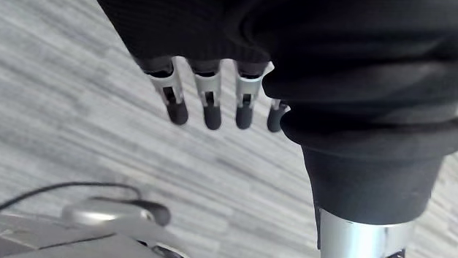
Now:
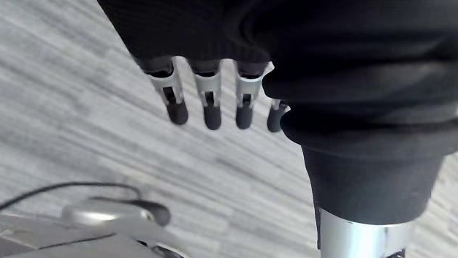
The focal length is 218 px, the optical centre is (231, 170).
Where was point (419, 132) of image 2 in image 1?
on the gripper
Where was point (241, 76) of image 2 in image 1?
on the gripper
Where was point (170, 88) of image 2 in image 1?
on the gripper
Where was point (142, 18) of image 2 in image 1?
on the gripper
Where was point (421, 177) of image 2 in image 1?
on the gripper
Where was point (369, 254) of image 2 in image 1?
on the gripper
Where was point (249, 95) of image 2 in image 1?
on the gripper
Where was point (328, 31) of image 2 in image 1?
on the gripper
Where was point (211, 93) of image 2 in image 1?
on the gripper
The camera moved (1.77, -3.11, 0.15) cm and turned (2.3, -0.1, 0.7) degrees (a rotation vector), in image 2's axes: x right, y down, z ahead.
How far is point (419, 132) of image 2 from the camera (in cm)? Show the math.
Same point in image 1: it moves with the camera, so can't triangulate
Depth by eye ~ 5.6 cm
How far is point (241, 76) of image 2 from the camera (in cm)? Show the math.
Same point in image 1: it moves with the camera, so can't triangulate
Depth by eye ~ 13.7 cm
